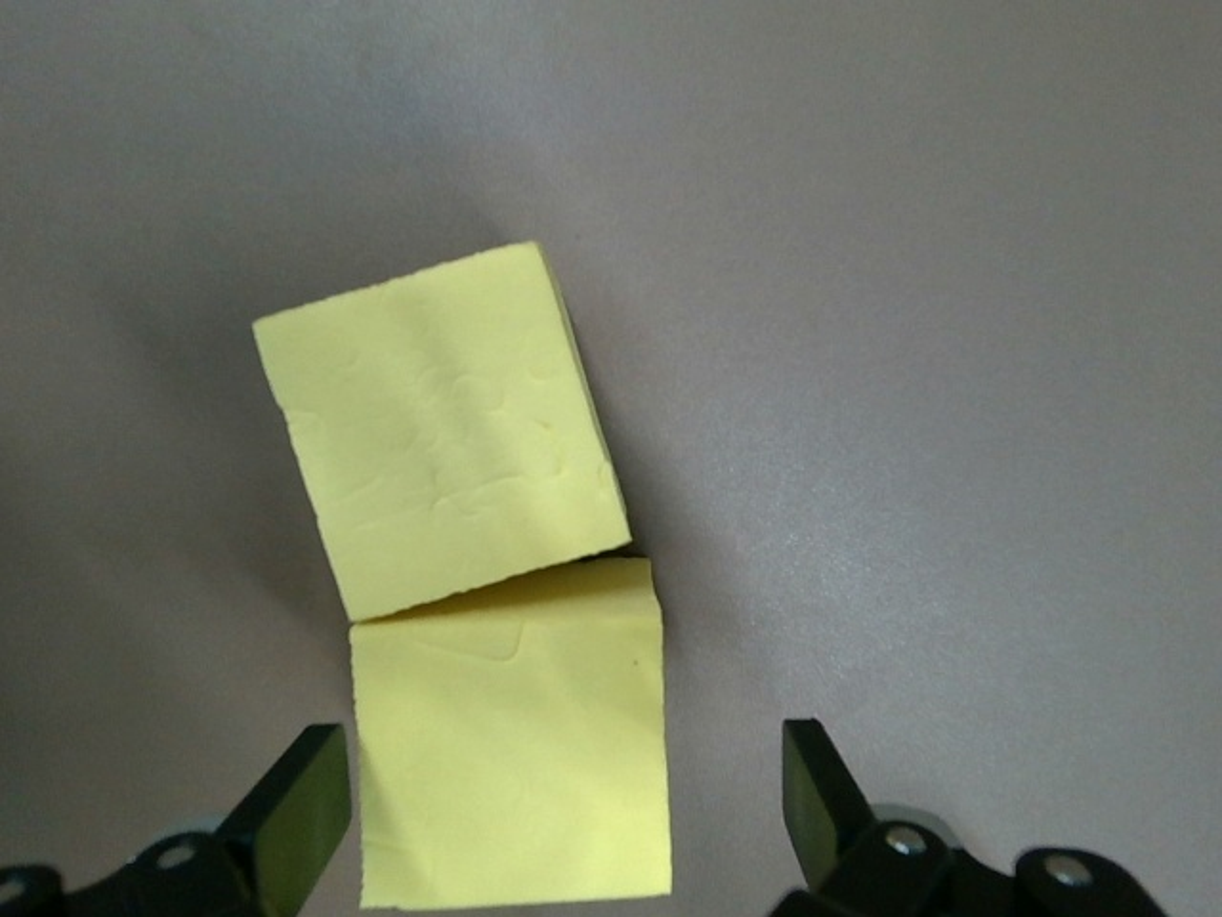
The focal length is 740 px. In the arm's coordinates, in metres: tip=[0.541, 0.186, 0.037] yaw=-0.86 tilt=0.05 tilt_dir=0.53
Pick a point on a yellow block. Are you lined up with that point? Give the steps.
Yellow block: pixel (510, 696)
Spot straight below the gripper: (567, 730)
Gap right in the image ≈ -0.010 m
Gap up in the image ≈ 0.015 m
Image right, in the arm's axes = (cos(yaw), sin(yaw)) = (cos(-0.86), sin(-0.86)) = (0.652, -0.758)
Image up, in the arm's axes = (-sin(yaw), cos(yaw)) = (0.758, 0.652)
Move = gap right · image right + gap up · image up = -0.010 · (0.652, -0.758) + 0.015 · (0.758, 0.652) = (0.005, 0.017) m
Target = tip + move = (0.541, 0.186) + (0.005, 0.017) = (0.546, 0.203) m
Length of the move = √(0.005² + 0.017²) = 0.018 m
Lined up (within 0.02 m)? 0.018 < 0.02, so yes
